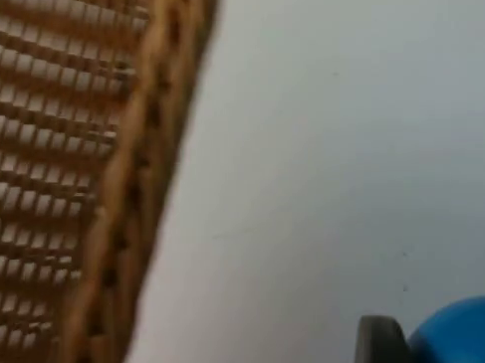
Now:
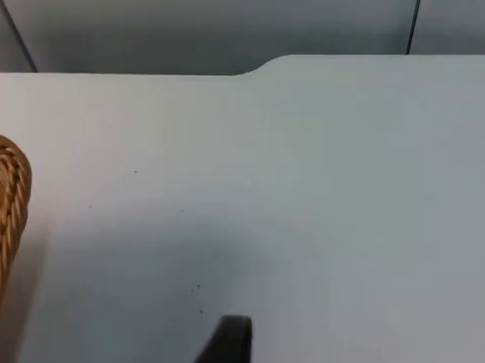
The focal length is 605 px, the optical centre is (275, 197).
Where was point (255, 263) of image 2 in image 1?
[470, 231]
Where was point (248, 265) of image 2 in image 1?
[460, 232]
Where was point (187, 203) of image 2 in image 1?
[392, 125]
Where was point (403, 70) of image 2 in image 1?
out of view
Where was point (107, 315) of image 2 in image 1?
[277, 253]
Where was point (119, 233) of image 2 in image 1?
[301, 146]
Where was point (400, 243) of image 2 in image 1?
out of view
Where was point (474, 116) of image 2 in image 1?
out of view
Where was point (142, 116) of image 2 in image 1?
out of view
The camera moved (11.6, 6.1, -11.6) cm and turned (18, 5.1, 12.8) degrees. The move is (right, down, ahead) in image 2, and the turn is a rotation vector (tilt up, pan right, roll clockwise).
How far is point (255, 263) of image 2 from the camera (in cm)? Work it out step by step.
In image 1: (470, 231)
Lens distortion: small
Corrected for the turn = (470, 231) rotated by (-18, -5.1, -12.8) degrees = (446, 386)
Disparity in x = 446 - 255 = 191 px
Pixels from centre = 446 - 275 = 171 px
Depth = (focal length * move right - pixels from centre * move ahead) / disparity = (605 * 11.6 - 171 * (-11.6)) / 191 = (7018 - (-1983.6)) / 191 = 9001.6 / 191 = 47.1 cm
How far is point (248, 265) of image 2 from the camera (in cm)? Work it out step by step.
In image 1: (460, 232)
Lens distortion: small
Corrected for the turn = (460, 232) rotated by (-18, -5.1, -12.8) degrees = (437, 389)
Disparity in x = 437 - 248 = 189 px
Pixels from centre = 437 - 275 = 162 px
Depth = (focal length * move right - pixels from centre * move ahead) / disparity = (605 * 11.6 - 162 * (-11.6)) / 189 = (7018 - (-1879.2)) / 189 = 8897.2 / 189 = 47.1 cm
